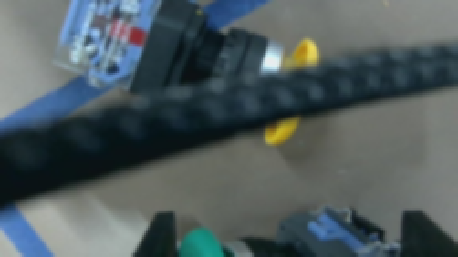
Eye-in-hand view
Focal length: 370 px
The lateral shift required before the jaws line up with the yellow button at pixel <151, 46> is 43 mm to the left.
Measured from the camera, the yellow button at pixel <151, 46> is 109 mm away.
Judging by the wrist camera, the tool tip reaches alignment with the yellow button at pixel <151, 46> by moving up.
